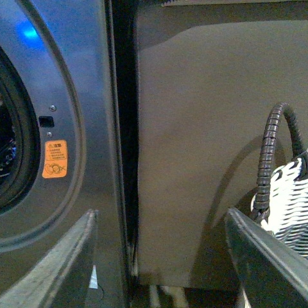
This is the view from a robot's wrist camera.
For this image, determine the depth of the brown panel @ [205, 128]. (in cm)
33.1 cm

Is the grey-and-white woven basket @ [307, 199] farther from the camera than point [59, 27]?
Yes

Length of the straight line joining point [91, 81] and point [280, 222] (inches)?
12.1 in

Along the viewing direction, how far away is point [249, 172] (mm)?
357 mm

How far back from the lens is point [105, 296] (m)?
0.476 m

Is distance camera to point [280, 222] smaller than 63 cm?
Yes

